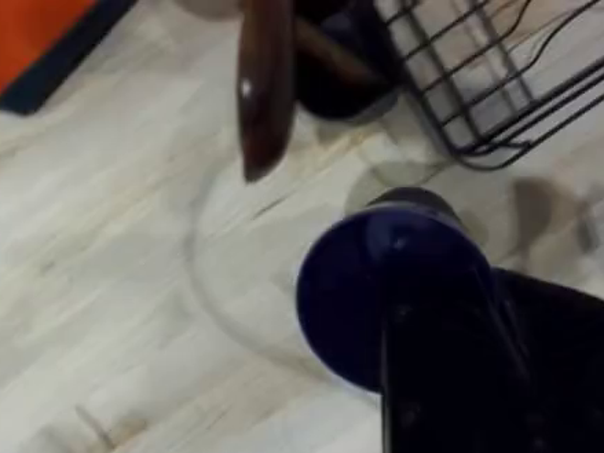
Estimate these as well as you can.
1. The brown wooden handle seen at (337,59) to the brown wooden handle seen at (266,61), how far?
5.8 in
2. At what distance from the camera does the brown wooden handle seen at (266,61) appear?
5.8 in
